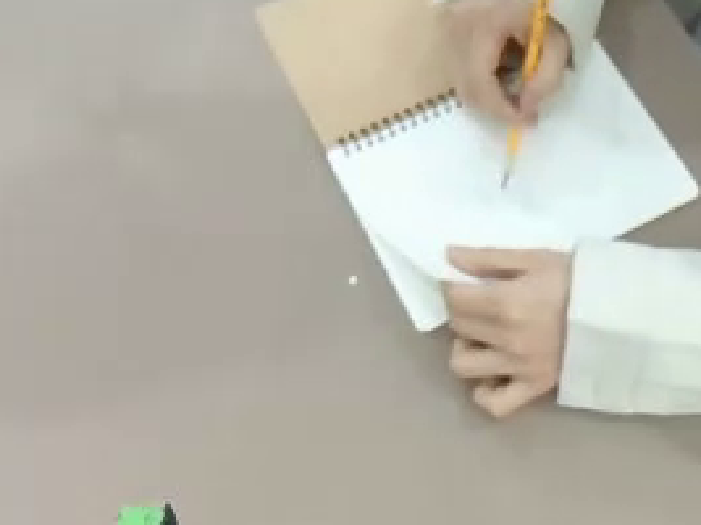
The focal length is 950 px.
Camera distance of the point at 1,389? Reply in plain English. In camera coordinates, the point at 1,389 has a depth of 60.3cm.
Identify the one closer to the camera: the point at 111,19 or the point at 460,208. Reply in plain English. Depth-wise, of the point at 111,19 and the point at 460,208, the nearer is the point at 460,208.
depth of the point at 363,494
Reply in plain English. The photo places the point at 363,494 at a depth of 55.1cm.
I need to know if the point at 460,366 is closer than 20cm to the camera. No.
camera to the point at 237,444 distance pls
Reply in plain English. The point at 237,444 has a depth from the camera of 57.1cm.
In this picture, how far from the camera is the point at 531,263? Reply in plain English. The photo places the point at 531,263 at a depth of 54.1cm.
